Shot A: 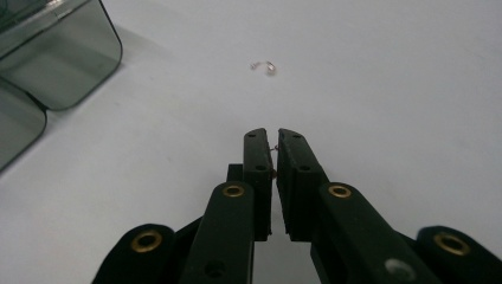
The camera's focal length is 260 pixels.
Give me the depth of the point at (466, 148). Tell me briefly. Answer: Maybe 5.4 in.
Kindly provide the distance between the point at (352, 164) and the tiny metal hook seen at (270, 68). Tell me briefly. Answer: Best guess: 3.2 in.
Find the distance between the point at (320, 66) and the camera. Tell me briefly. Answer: I'd say 6.7 in.
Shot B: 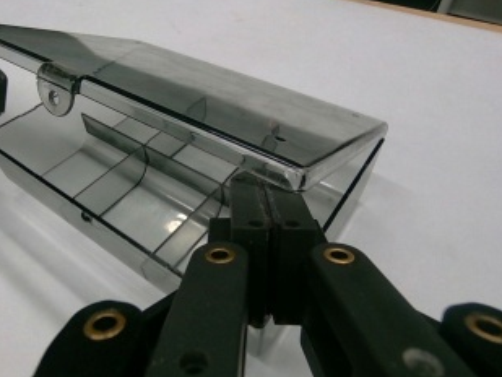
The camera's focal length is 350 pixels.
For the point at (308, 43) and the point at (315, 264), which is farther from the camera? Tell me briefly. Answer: The point at (308, 43) is further.
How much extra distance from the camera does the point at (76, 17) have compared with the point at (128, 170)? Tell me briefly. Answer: Close to 6.9 in.
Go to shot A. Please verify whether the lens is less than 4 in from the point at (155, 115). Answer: no
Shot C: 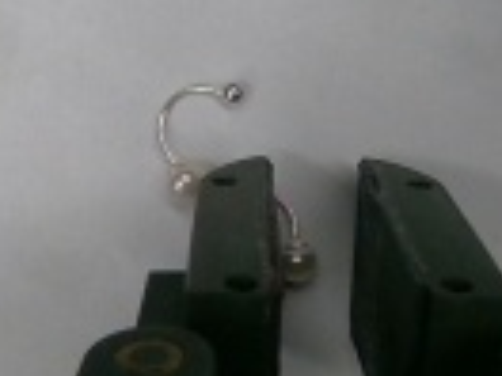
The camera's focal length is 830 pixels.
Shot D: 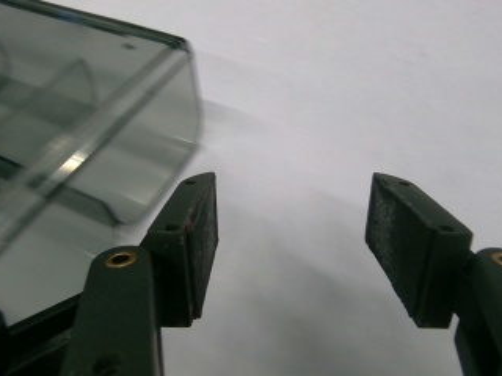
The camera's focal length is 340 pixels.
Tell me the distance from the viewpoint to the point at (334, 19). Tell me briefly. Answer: The point at (334, 19) sits about 8.7 in away.
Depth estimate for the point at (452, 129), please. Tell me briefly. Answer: 6.4 in from the camera.
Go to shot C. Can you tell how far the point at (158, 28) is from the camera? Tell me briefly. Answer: Close to 4.2 in.
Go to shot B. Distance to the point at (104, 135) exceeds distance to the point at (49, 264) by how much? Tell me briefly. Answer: Depth difference is 1.9 in.
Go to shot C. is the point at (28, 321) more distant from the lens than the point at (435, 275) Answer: yes
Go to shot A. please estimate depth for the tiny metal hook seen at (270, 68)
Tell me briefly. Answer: Somewhere near 6.6 in.
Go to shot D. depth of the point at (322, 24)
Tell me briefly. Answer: 8.6 in, roughly.
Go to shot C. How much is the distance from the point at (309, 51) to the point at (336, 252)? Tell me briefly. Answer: About 1.1 in apart.
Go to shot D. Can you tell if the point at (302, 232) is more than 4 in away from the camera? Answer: yes
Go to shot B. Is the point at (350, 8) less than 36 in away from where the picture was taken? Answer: yes
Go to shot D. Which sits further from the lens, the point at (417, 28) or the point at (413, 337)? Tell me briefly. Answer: the point at (417, 28)
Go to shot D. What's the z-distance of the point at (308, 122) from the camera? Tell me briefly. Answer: I'd say 6.5 in.
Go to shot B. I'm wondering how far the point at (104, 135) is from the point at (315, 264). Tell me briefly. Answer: Around 7.8 in, point to point.
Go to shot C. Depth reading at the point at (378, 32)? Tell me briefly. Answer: Somewhere near 4.2 in.
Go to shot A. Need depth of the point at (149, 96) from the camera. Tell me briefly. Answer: About 6.2 in from the camera.
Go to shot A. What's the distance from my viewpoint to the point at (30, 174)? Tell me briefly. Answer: Looks like 5.1 in.
